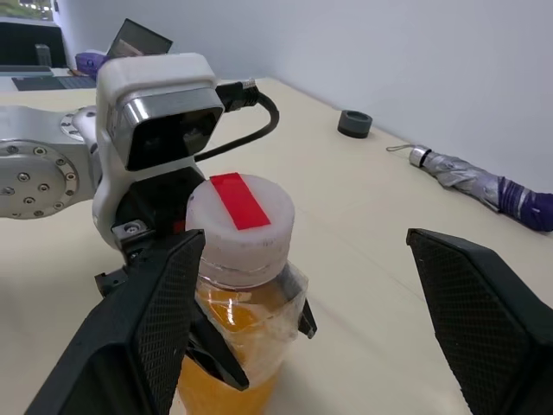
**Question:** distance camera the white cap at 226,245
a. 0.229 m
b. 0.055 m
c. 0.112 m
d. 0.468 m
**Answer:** c

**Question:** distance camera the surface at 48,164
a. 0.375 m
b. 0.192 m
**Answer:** b

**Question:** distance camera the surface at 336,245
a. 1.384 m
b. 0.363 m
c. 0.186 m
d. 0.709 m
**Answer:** b

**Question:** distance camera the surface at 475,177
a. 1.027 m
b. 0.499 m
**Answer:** b

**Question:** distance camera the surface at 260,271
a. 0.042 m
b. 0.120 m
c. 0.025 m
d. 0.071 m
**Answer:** b

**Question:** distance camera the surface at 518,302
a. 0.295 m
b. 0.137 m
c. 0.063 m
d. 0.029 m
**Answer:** c

